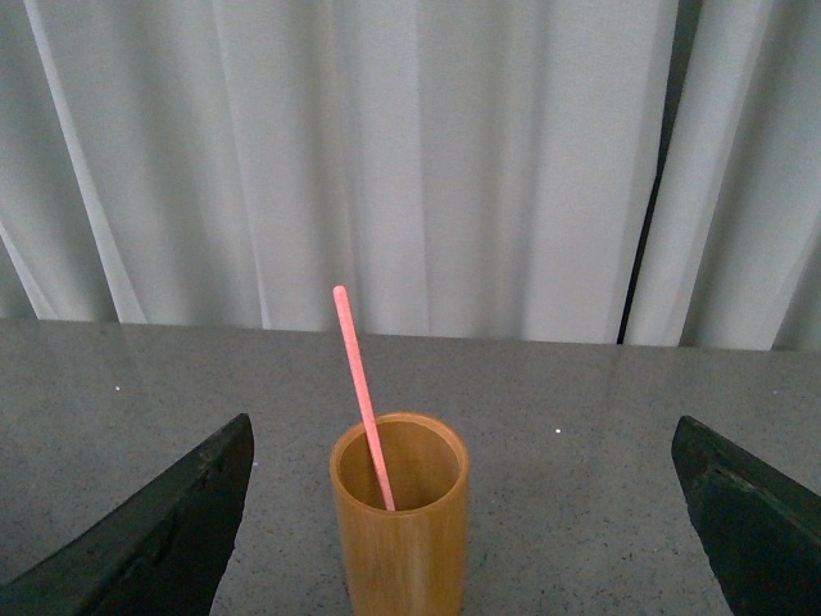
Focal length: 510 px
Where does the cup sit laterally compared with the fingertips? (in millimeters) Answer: left by 11 millimetres
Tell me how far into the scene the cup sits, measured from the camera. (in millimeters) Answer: approx. 269 millimetres
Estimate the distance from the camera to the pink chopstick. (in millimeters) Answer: approx. 306 millimetres
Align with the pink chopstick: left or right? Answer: left
